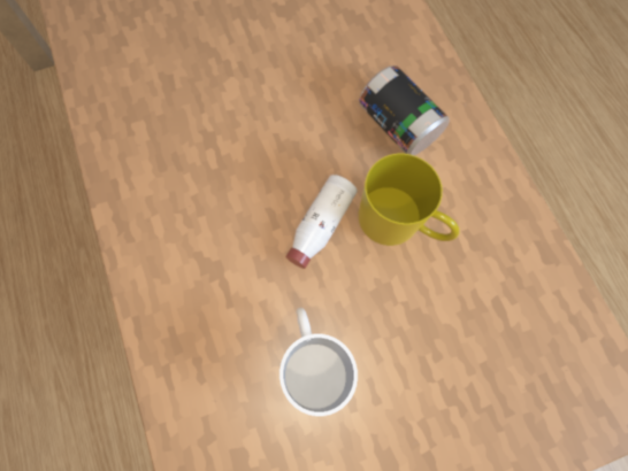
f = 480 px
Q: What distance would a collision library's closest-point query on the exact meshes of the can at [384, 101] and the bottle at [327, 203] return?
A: 87mm
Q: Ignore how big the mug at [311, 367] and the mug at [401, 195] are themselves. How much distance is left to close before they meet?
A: 134mm
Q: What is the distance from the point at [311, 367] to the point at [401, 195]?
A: 256mm
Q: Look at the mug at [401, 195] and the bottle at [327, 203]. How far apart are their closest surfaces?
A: 10mm
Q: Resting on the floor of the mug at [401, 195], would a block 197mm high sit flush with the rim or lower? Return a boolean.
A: false
